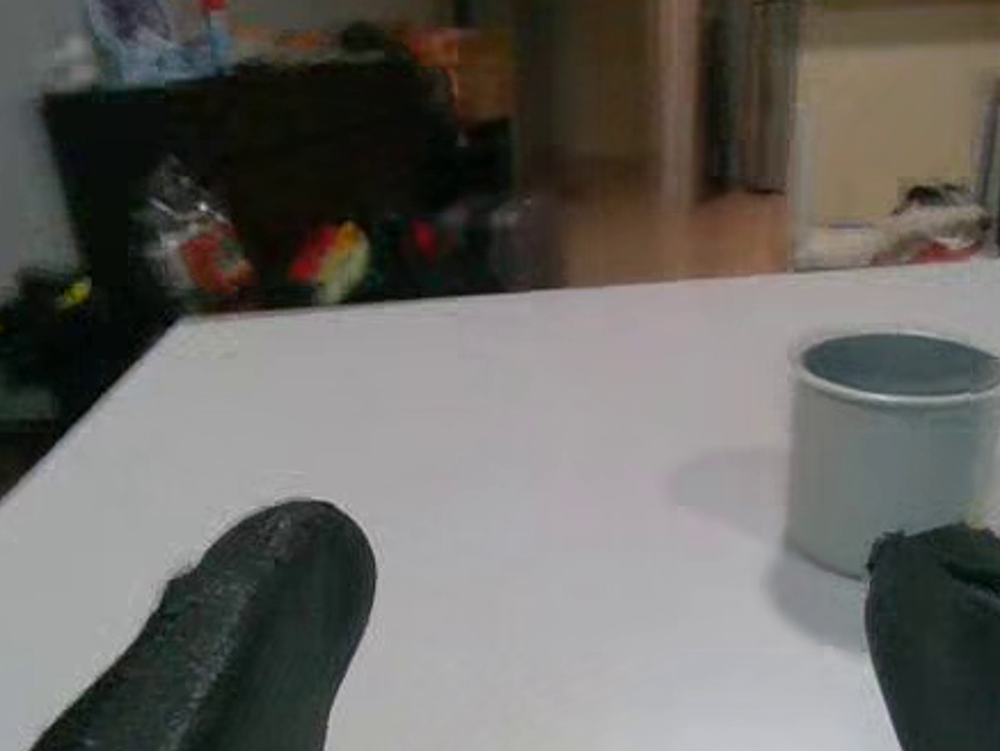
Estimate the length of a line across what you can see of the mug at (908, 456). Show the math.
Actual size ≈ 7.6 cm
Edge pixels: (791, 451), (994, 460)
Size in the image = √((994 − 791)² + (460 − 451)²) = 203 px
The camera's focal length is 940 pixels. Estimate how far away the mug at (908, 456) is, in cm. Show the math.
Distance = focal length × actual size ÷ size in the image = 940 × 7.6 ÷ 203 = 35.2 cm
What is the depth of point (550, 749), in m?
0.301
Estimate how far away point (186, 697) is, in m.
0.065
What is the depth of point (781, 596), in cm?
37.3
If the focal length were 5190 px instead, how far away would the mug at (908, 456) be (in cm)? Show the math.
Distance = focal length × actual size ÷ size in the image = 5190 × 7.6 ÷ 203 = 194.3 cm
